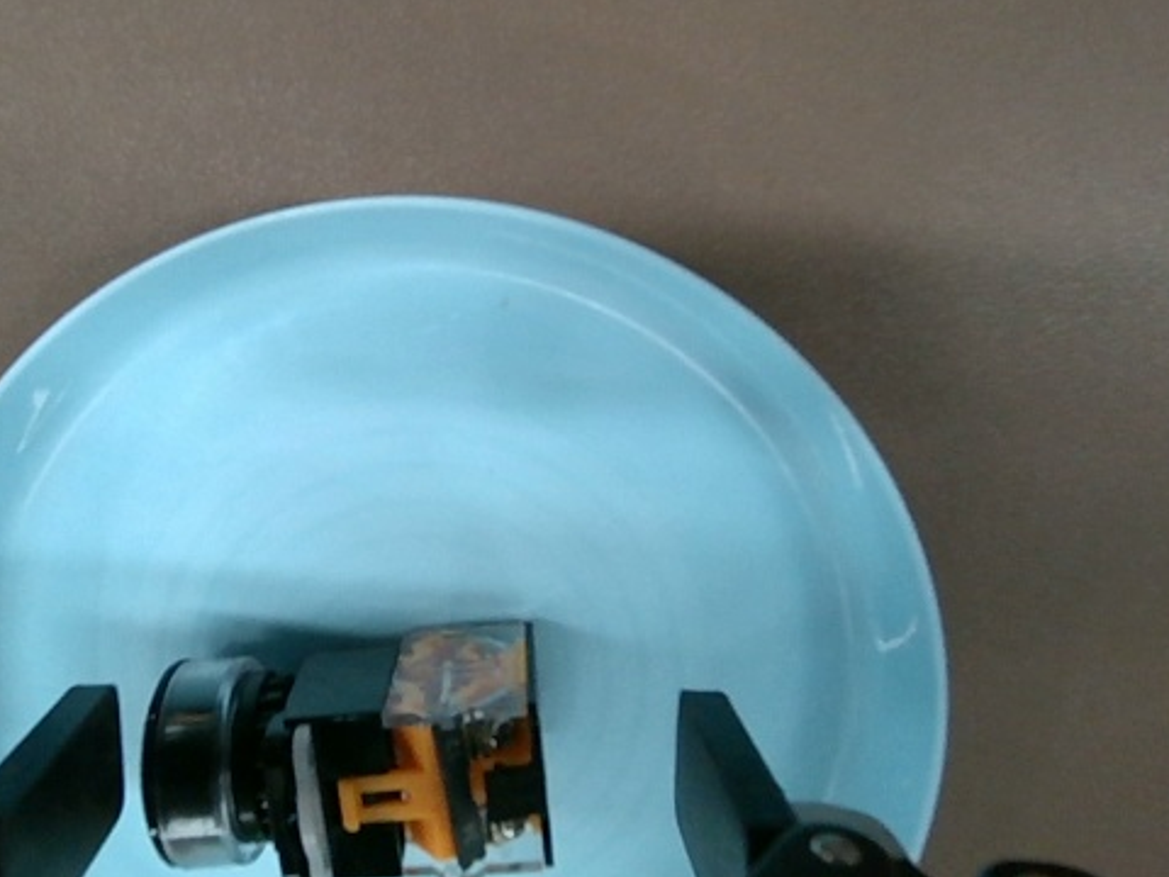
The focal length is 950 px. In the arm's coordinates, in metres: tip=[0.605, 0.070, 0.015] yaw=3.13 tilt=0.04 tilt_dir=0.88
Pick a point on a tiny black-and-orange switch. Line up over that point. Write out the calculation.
Tiny black-and-orange switch: at (403, 792)
Where the gripper would land: (399, 742)
Error right in the picture ≈ 0.001 m
Error up in the picture ≈ -0.002 m
Picture right, in the arm's axes = (cos(yaw), sin(yaw)) = (cos(3.13), sin(3.13)) = (-1.000, 0.012)
Picture up, in the arm's axes = (-sin(yaw), cos(yaw)) = (-0.012, -1.000)
Move = error right × picture right + error up × picture up = 0.001 × (-1.000, 0.012) + (-0.002) × (-0.012, -1.000) = (-0.001, 0.002) m
Goal = tip + move = (0.605, 0.070) + (-0.001, 0.002) = (0.604, 0.072) m
Distance to move = √((-0.001)² + 0.002²) = 0.002 m
Lined up already (within 0.02 m)? 0.002 < 0.02, so yes
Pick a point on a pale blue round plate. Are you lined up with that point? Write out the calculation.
Pale blue round plate: at (403, 403)
Where the gripper would land: (399, 742)
Error right in the picture ≈ 0.000 m
Error up in the picture ≈ 0.057 m
Picture right, in the arm's axes = (cos(yaw), sin(yaw)) = (cos(3.13), sin(3.13)) = (-1.000, 0.012)
Picture up, in the arm's axes = (-sin(yaw), cos(yaw)) = (-0.012, -1.000)
Move = error right × picture right + error up × picture up = 0.000 × (-1.000, 0.012) + 0.057 × (-0.012, -1.000) = (-0.001, -0.057) m
Goal = tip + move = (0.605, 0.070) + (-0.001, -0.057) = (0.604, 0.013) m
Distance to move = √((-0.001)² + (-0.057)²) = 0.057 m
Lined up (within 0.02 m)? 0.057 ≥ 0.02, so no
